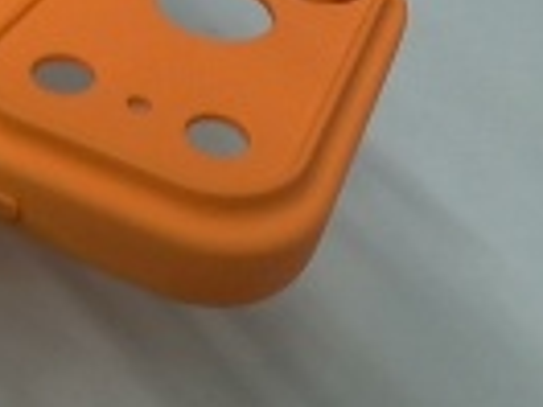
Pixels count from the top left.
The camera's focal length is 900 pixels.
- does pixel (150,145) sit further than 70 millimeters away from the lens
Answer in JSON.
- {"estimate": true}
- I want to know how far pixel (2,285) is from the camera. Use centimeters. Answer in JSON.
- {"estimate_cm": 16.7}
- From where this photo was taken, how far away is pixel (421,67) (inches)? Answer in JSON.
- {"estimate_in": 9.0}
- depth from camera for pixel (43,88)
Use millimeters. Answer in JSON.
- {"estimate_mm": 107}
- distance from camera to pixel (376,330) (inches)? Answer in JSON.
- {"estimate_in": 7.0}
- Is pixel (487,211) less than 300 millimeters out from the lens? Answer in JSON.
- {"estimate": true}
